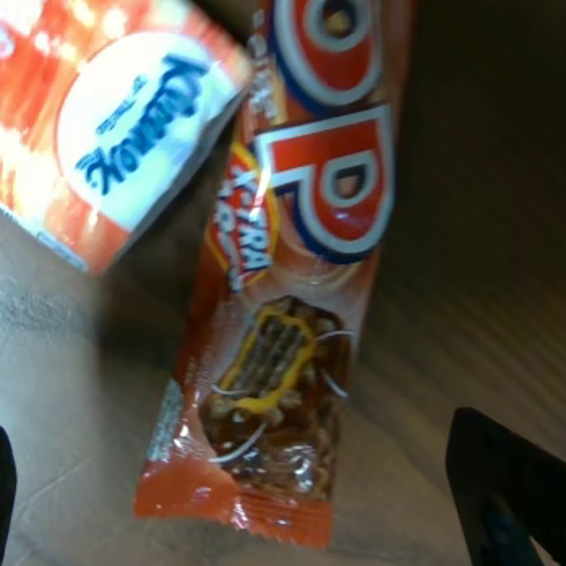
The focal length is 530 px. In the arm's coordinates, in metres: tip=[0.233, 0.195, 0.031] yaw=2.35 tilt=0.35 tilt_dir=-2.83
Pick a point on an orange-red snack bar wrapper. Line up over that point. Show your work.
Orange-red snack bar wrapper: pixel (240, 469)
Going straight down, the gripper lands at: (201, 414)
Gap right in the image ≈ 0.009 m
Gap up in the image ≈ -0.013 m
Image right, in the arm's axes = (cos(yaw), sin(yaw)) = (cos(2.35), sin(2.35)) = (-0.703, 0.711)
Image up, in the arm's axes = (-sin(yaw), cos(yaw)) = (-0.711, -0.703)
Move = gap right × image right + gap up × image up = 0.009 × (-0.703, 0.711) + (-0.013) × (-0.711, -0.703) = (0.003, 0.016) m
Goal = tip + move = (0.233, 0.195) + (0.003, 0.016) = (0.236, 0.211) m
Distance to move = √(0.003² + 0.016²) = 0.016 m
Lined up to begin with (within 0.02 m)? 0.016 < 0.02, so yes
